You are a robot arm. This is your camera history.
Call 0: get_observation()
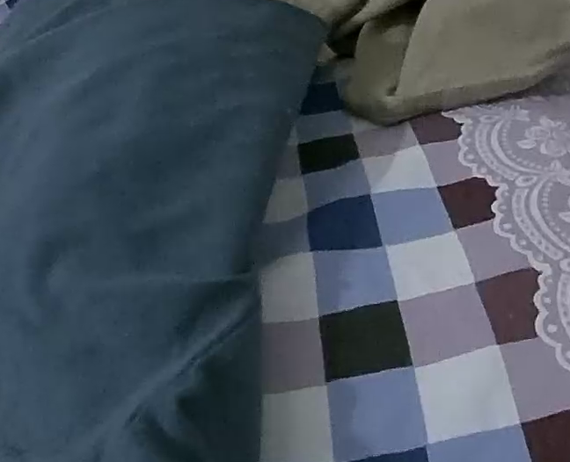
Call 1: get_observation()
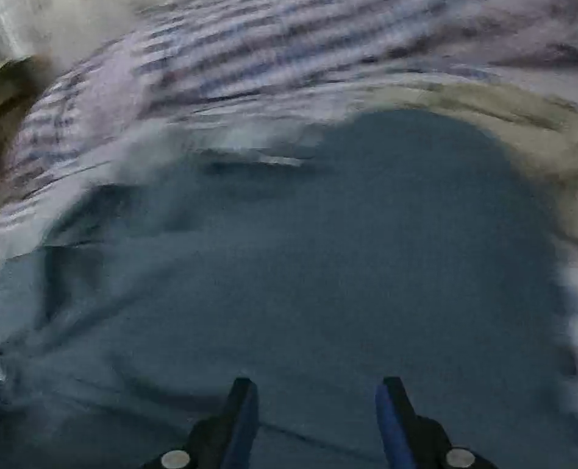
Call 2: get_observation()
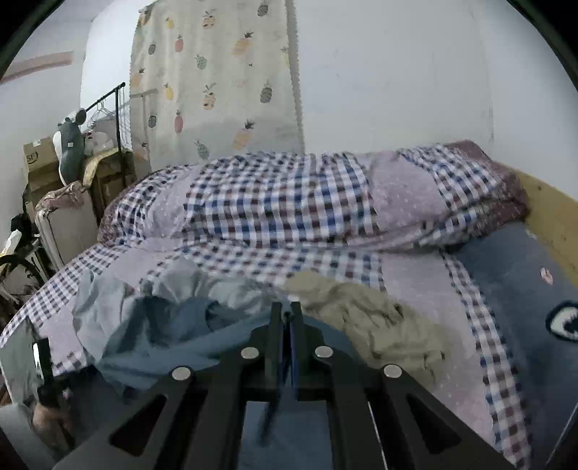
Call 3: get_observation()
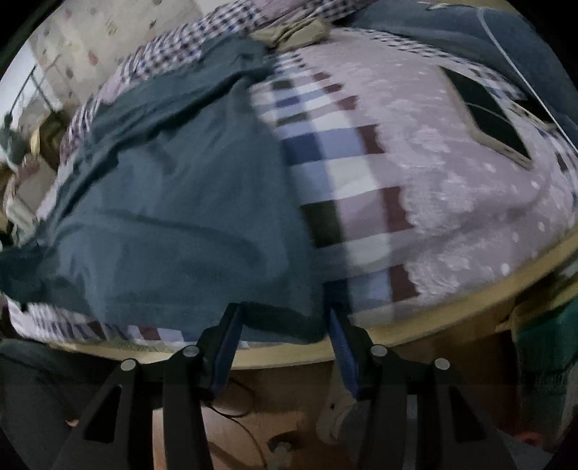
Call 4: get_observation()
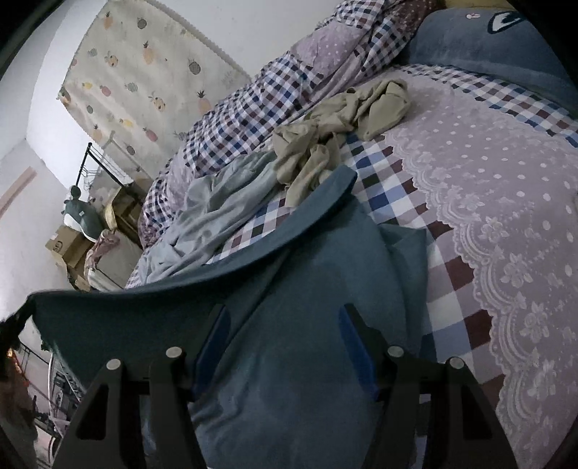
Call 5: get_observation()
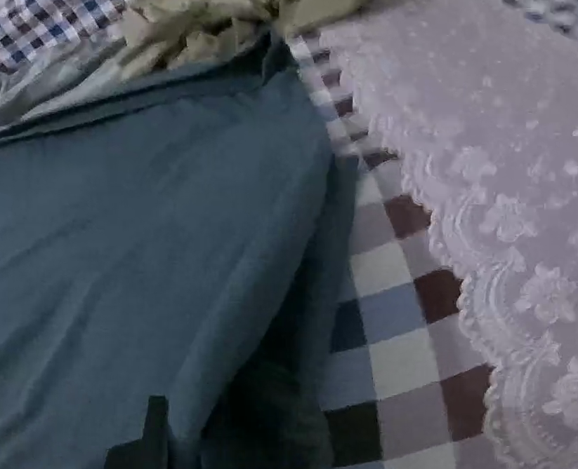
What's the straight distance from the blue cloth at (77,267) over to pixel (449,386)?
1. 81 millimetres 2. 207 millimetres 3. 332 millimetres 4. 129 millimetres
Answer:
2. 207 millimetres
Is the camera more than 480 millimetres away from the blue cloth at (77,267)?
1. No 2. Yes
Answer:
1. No
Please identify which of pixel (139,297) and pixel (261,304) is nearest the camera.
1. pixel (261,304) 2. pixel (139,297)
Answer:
1. pixel (261,304)
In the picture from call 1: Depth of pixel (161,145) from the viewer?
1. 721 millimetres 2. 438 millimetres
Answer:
2. 438 millimetres
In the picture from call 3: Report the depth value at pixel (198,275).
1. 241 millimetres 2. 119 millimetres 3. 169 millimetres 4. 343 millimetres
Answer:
2. 119 millimetres
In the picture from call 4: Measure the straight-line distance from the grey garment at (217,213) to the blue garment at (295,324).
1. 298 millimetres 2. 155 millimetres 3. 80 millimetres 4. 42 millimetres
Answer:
1. 298 millimetres
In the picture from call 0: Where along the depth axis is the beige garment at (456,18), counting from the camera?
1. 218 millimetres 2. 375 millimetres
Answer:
1. 218 millimetres
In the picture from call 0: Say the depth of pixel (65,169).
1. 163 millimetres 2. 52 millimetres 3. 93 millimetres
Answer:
1. 163 millimetres
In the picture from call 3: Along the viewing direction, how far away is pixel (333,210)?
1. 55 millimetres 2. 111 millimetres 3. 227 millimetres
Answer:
2. 111 millimetres
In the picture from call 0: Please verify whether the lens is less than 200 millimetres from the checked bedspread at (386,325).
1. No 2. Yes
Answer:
2. Yes
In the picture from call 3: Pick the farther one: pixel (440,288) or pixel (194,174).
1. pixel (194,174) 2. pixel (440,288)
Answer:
1. pixel (194,174)
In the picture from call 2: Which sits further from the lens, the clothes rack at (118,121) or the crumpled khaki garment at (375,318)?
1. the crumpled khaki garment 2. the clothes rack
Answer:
2. the clothes rack
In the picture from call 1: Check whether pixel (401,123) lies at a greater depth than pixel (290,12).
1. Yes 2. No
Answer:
2. No
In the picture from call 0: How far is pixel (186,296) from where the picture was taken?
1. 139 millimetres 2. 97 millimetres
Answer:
1. 139 millimetres
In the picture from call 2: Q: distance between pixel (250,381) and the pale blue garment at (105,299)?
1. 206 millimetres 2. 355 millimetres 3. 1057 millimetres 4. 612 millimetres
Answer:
4. 612 millimetres
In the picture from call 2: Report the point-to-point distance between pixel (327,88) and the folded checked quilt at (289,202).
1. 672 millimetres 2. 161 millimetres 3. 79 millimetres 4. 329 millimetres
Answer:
1. 672 millimetres
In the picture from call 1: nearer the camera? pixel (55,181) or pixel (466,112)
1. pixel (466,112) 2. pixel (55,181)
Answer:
1. pixel (466,112)
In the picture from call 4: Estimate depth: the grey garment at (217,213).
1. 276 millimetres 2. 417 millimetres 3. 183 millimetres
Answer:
2. 417 millimetres
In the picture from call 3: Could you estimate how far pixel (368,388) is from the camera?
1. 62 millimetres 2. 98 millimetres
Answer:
1. 62 millimetres
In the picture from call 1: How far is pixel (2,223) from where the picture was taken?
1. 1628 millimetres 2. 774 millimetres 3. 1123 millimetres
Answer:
2. 774 millimetres
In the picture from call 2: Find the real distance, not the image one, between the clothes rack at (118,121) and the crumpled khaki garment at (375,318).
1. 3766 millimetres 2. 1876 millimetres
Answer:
2. 1876 millimetres
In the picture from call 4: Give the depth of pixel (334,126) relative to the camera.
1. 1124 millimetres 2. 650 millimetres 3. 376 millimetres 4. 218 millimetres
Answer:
3. 376 millimetres
